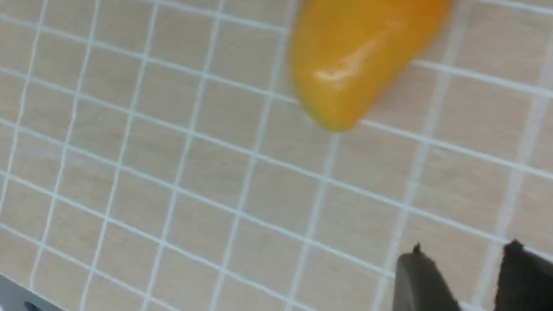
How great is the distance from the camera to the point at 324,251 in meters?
0.350

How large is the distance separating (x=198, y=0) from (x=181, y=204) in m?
0.139

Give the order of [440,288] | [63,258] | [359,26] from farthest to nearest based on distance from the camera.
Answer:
1. [63,258]
2. [359,26]
3. [440,288]

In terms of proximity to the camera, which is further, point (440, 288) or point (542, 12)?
point (542, 12)

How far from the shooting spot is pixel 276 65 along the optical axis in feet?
1.192

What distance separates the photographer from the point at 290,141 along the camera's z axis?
14.13 inches

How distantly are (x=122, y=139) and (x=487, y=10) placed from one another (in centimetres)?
25.0

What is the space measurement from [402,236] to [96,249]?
220 mm

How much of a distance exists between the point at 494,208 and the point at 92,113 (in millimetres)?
278

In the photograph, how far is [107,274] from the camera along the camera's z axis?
40.9cm

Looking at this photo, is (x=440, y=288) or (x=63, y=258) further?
(x=63, y=258)

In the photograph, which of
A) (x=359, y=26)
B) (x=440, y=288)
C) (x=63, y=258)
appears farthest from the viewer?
(x=63, y=258)

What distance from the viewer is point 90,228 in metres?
0.415

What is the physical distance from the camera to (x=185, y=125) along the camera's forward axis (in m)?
0.386

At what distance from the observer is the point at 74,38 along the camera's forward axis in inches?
16.62

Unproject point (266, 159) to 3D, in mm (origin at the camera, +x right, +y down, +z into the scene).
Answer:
(-7, 3, 365)

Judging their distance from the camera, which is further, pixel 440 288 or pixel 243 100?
pixel 243 100

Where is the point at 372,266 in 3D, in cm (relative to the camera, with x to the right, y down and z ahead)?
(5.6, 6.5, 34.0)

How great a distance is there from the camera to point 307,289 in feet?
1.162

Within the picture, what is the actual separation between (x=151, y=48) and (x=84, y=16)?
66mm

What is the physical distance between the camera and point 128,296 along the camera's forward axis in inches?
15.83

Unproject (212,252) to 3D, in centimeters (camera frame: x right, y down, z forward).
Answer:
(-4.3, 6.4, 37.8)

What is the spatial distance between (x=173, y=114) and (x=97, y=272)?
131 mm
